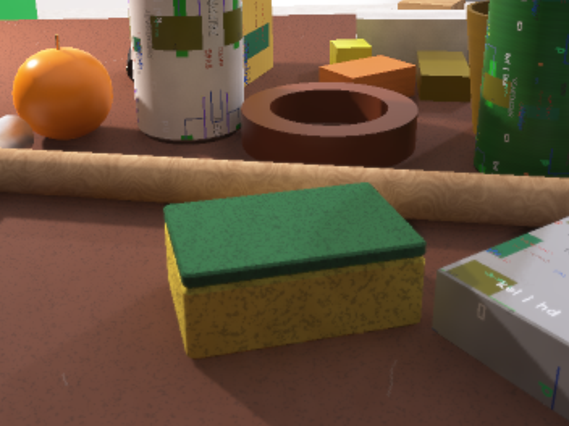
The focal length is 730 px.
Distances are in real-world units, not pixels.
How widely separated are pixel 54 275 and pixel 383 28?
390 millimetres

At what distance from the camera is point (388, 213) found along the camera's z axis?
0.980 feet

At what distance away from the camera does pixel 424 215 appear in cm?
36.5

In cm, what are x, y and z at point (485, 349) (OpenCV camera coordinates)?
(7.1, 4.8, 26.8)

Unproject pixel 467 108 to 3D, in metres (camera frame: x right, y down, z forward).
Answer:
(0.134, -0.077, 0.539)

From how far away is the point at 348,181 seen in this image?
365 millimetres

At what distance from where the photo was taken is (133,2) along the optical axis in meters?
0.443

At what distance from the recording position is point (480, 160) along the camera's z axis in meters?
0.417

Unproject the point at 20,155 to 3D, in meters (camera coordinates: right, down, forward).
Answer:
(-0.143, -0.031, 0.391)

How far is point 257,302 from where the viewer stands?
268 mm

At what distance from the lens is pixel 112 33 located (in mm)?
788

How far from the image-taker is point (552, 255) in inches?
11.29

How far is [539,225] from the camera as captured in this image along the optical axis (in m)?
0.360
